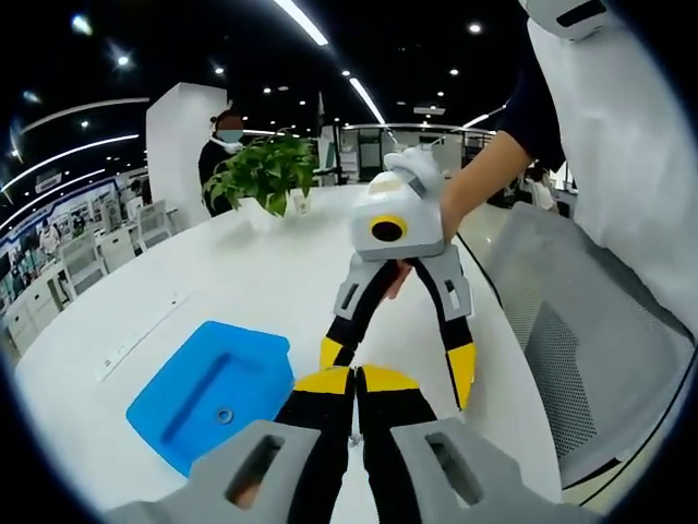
Estimate the distance between the camera and the stored washer at (224, 415). (in inches)
6.5
in the picture how much farther away the spot at pixel (207, 157) is than the spot at pixel (393, 250)
(in inches)
35.8
What distance separates the spot at pixel (347, 329) from the camera (inches)?
7.5
Is the spot at pixel (235, 320) less than 20 inches away from where the picture was taken? Answer yes or no.
Yes
Depth to the spot at pixel (400, 222), please. (in inches)
6.2
